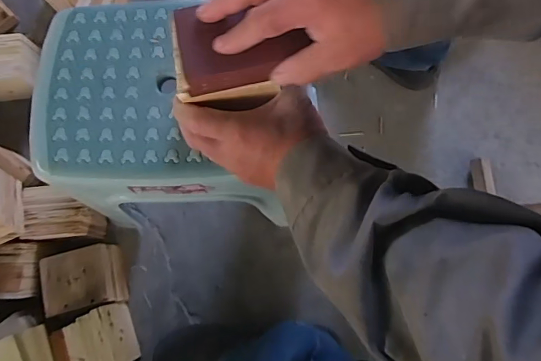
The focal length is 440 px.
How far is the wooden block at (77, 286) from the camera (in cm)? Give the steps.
Edge pixels: (40, 289), (125, 270)
Actual size ≈ 13.5 cm
Size in the image = √((125 − 40)² + (289 − 270)²) = 87 px
Distance = focal length × actual size ÷ size in the image = 440 × 13.5 ÷ 87 = 68.3 cm
